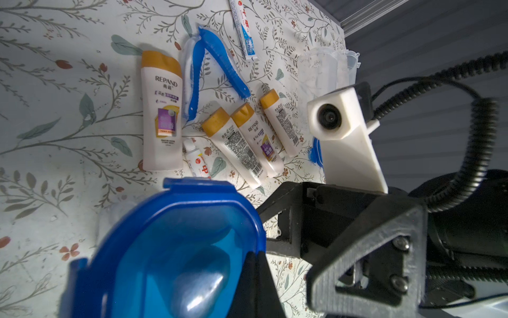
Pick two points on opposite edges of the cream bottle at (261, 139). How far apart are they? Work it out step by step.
Actual size: about 12.1 cm
Opposite edges: (240, 106), (281, 172)
Size in pixels = sqrt((281 - 240)^2 + (172 - 106)^2) = 78 px
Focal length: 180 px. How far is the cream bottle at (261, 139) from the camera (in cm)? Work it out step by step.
Depth = focal length * actual size / size in pixels = 180 * 12.1 / 78 = 27.9 cm
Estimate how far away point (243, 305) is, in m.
0.062
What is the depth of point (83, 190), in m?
0.159
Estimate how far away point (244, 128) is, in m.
0.261
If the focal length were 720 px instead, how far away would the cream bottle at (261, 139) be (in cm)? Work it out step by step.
Depth = focal length * actual size / size in pixels = 720 * 12.1 / 78 = 111.7 cm
